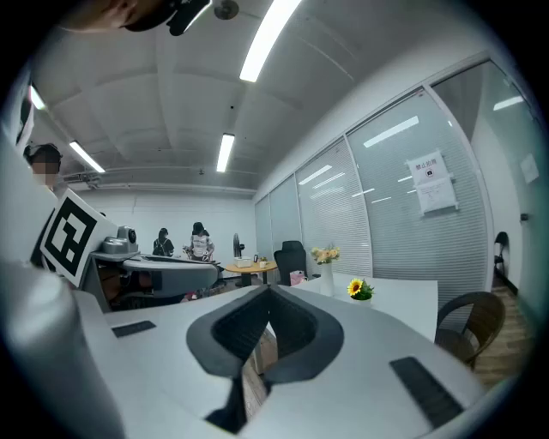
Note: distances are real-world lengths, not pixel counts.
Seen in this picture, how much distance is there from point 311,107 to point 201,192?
3.341 meters

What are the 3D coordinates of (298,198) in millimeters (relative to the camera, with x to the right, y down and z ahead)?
(444, -371, 2164)

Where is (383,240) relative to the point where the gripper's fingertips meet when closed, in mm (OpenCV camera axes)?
(1084, 145, 914)

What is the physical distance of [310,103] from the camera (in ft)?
5.824

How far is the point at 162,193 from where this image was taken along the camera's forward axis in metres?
2.863

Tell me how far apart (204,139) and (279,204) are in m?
2.260

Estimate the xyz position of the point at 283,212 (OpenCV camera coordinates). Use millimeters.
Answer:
(226, -158, 2546)

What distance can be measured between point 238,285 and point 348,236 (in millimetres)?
2665

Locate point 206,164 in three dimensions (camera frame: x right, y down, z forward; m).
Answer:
(-1.789, -1.525, 3.131)

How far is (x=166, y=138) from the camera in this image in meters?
2.114

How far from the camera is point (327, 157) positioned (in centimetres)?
161.8

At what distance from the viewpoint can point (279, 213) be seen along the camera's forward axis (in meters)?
2.683

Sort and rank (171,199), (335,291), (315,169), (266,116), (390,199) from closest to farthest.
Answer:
(335,291) → (390,199) → (315,169) → (266,116) → (171,199)

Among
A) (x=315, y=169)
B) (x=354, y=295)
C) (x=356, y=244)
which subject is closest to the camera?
(x=354, y=295)

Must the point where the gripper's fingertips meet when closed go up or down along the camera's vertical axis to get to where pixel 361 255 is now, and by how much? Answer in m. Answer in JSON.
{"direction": "down", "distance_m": 0.333}

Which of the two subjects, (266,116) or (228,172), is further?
(228,172)

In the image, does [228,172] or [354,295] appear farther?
[228,172]

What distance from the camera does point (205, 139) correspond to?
244.5cm

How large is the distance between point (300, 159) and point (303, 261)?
5.551 feet

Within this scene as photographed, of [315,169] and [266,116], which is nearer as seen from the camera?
[315,169]

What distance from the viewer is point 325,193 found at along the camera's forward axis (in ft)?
5.475

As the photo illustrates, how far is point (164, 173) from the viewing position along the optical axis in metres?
2.716

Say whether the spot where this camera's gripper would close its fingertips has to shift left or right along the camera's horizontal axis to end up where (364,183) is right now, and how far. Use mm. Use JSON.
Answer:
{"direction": "right", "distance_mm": 1006}

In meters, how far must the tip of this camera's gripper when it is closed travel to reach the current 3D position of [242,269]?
1.952

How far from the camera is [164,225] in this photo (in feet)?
9.033

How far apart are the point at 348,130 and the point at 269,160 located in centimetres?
206.9

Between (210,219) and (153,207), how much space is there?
159.8 centimetres
